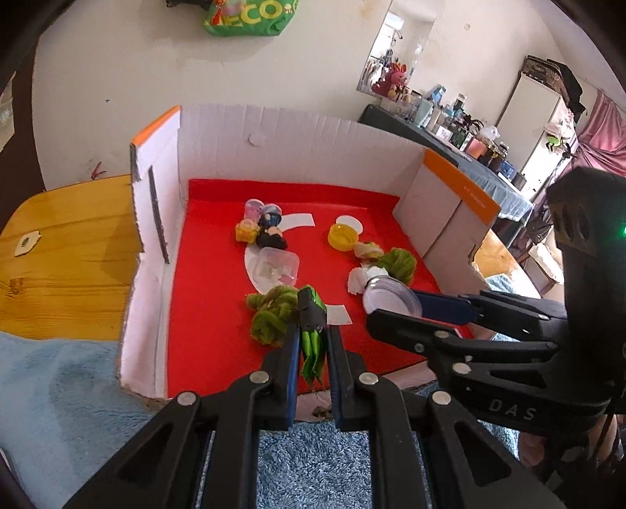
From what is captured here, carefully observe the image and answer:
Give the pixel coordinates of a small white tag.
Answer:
(26, 243)

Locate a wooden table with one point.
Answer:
[71,259]

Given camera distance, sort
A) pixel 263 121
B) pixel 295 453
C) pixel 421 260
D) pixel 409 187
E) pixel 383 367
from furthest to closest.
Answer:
pixel 409 187 > pixel 421 260 > pixel 263 121 > pixel 383 367 > pixel 295 453

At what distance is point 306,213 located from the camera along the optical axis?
26.1 cm

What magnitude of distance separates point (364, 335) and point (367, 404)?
108 millimetres

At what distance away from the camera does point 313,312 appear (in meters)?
0.124

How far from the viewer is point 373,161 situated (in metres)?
0.247

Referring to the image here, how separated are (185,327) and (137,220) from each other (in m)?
0.077

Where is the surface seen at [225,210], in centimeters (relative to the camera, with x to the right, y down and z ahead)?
(-9.0, -6.2, 22.9)

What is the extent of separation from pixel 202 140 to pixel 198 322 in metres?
0.162

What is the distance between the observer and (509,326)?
113 mm

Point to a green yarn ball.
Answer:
(270,317)

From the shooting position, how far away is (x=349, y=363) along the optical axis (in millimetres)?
89

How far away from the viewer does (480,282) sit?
191mm

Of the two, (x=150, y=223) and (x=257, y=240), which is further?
(x=257, y=240)

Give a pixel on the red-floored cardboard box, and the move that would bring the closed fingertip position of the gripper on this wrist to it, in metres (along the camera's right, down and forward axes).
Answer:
(211, 313), offset (-0.071, -0.005, 0.026)

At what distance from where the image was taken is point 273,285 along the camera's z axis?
187 mm

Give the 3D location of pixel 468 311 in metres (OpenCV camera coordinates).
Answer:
(0.102, 0.026, 0.133)

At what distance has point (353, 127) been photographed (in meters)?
0.214

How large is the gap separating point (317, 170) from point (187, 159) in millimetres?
137

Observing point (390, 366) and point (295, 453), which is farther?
point (390, 366)
